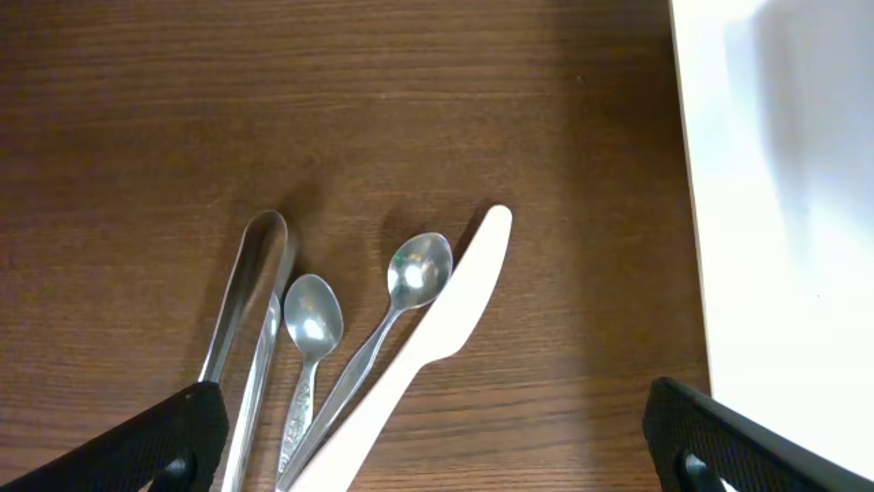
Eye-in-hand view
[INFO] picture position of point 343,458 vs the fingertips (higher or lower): lower
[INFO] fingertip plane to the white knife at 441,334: 98 millimetres
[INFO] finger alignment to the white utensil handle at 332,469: left: 48 millimetres, then down: 109 millimetres
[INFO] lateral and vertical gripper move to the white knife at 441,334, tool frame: right: 3 millimetres, then down: 56 millimetres
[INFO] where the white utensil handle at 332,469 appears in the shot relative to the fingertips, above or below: below
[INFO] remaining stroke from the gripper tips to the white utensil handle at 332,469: 66 millimetres
